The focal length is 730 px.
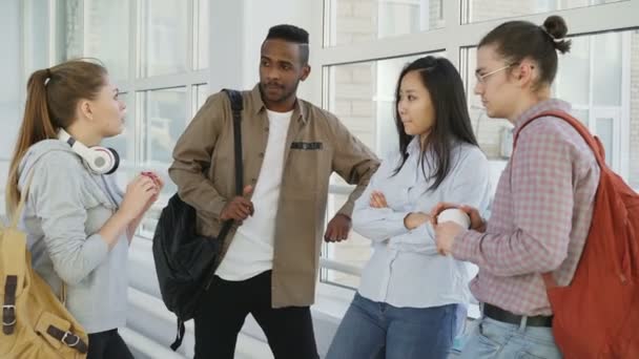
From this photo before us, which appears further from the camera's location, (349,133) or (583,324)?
(349,133)

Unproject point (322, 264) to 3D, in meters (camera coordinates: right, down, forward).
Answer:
(0.01, 0.34, 2.98)

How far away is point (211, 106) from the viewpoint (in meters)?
2.17

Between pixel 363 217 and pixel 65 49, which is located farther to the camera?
pixel 65 49

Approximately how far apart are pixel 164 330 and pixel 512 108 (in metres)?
2.64

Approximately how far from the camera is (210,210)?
2.08m

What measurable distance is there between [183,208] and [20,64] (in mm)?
4647

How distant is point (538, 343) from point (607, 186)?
12.6 inches

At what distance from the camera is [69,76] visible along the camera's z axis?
200 centimetres

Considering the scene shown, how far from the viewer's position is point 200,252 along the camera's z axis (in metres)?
2.12

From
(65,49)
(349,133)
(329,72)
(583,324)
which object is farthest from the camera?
(65,49)

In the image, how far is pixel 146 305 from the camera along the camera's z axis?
372 cm

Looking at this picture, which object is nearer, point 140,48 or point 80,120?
point 80,120

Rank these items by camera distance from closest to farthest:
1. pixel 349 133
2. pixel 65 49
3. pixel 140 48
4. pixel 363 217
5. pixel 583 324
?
pixel 583 324, pixel 363 217, pixel 349 133, pixel 140 48, pixel 65 49

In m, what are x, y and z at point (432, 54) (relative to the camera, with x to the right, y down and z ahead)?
(0.38, -0.43, 2.48)

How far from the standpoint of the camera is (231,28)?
2.99m

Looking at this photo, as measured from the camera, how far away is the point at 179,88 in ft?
13.2

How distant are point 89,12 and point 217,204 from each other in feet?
12.7

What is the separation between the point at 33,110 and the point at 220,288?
0.72 m

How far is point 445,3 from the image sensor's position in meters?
2.42

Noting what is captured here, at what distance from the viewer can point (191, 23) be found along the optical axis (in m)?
3.97

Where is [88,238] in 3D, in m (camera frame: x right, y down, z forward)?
(-0.59, 0.15, 1.88)

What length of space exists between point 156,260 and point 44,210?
45cm
